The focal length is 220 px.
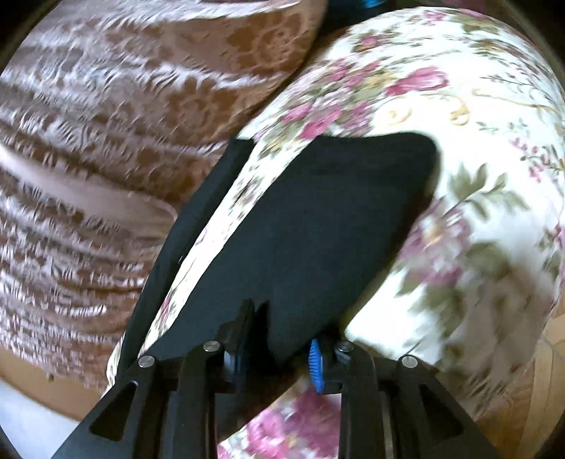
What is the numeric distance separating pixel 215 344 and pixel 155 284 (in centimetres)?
38.1

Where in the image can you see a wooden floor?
(551,370)

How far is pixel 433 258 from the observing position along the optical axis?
75 millimetres

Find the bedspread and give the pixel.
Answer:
[476,141]

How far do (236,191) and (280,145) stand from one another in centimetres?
9.7

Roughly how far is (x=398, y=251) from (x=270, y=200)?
0.12 m

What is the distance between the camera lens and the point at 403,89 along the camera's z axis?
13.0 cm

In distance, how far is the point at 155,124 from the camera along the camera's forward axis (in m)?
0.42

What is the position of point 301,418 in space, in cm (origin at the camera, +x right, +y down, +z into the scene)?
(1.2, 8.6, 8.3)

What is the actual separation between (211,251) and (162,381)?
236mm

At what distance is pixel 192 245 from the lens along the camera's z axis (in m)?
0.36

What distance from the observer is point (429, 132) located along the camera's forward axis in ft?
0.32

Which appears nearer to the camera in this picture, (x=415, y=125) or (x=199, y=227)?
(x=415, y=125)

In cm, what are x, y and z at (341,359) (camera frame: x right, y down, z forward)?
(2.4, 4.3, 7.1)

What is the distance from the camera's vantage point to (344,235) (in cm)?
10.5

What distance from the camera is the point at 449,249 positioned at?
70mm

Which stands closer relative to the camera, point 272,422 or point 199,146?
point 272,422

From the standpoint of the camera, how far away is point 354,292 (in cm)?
9.2

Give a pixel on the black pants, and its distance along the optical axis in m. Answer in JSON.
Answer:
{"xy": [317, 226], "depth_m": 0.121}

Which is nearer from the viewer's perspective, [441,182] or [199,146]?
[441,182]
